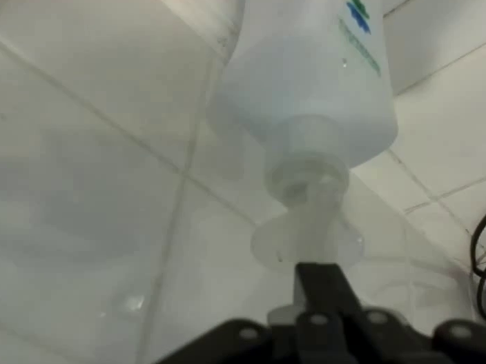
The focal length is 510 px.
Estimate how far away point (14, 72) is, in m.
0.214
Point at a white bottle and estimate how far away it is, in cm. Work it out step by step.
Pixel: (306, 94)
Edges: (248, 131), (394, 115)
Apparent size = sqrt((394 - 248)^2 + (131 - 115)^2) = 147 px
True size ≈ 5.6 cm
Depth = focal length * true size / apparent size = 510 * 5.6 / 147 = 19.4 cm
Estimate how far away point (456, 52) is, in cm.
31.1
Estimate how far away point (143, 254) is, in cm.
22.9
